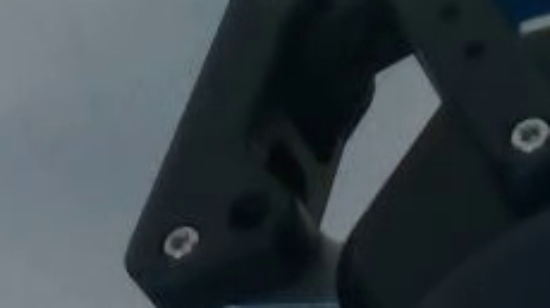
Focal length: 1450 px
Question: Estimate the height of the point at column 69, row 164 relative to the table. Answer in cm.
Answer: 0.0 cm

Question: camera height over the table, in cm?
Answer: 28.3 cm

